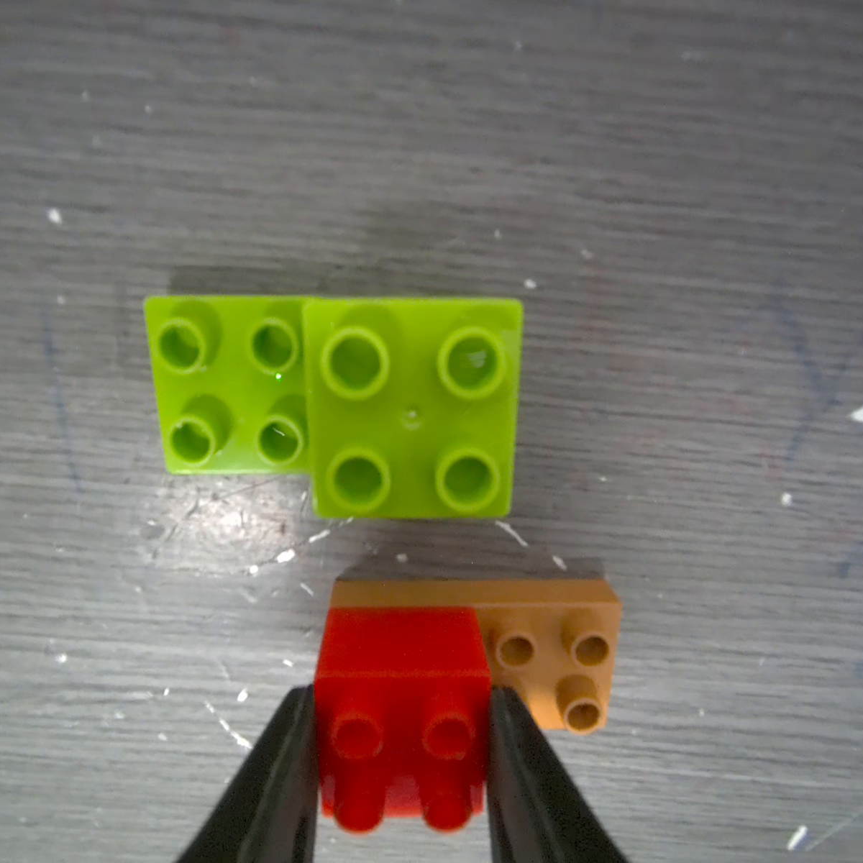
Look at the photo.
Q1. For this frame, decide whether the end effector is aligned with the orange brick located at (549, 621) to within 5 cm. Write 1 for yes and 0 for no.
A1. 1

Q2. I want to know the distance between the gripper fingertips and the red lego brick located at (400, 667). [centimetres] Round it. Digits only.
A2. 2

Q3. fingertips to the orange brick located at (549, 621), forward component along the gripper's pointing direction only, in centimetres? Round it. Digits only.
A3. 1

